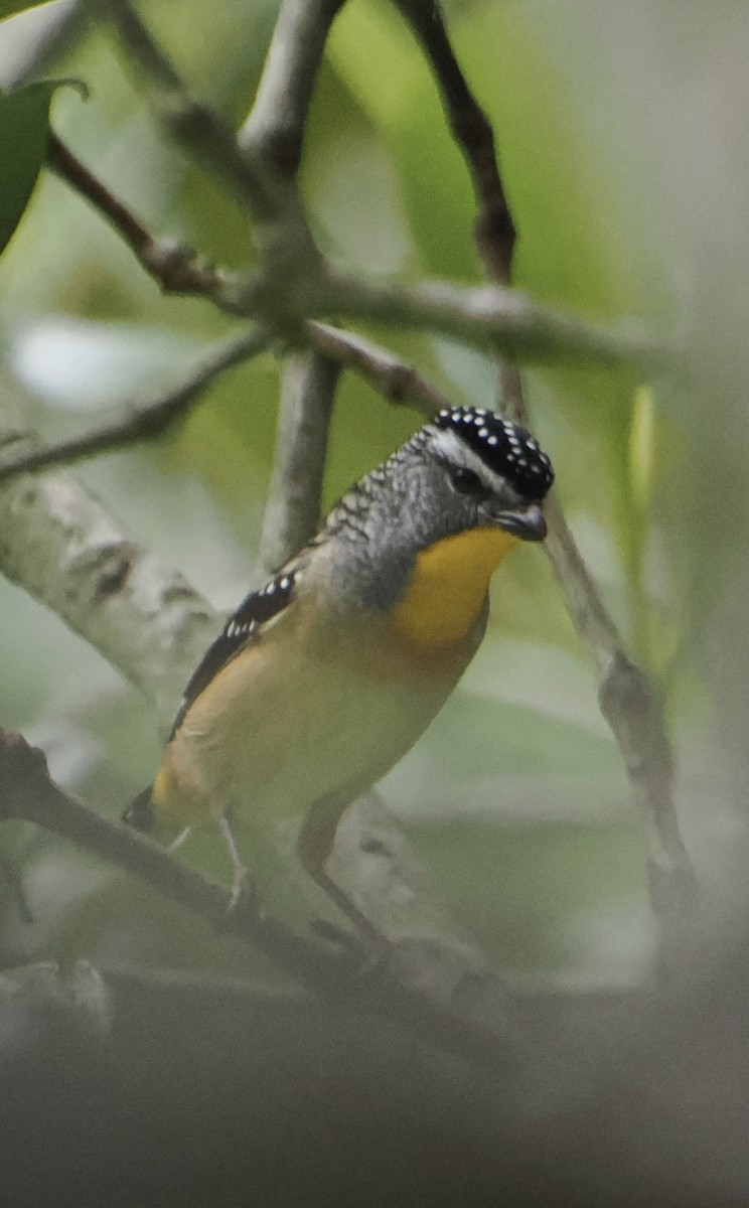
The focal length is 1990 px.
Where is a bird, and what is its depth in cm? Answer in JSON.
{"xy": [351, 645], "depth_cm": 29.6}
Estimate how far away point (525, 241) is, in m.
0.30
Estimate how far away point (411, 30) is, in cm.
30.3
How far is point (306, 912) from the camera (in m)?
0.29
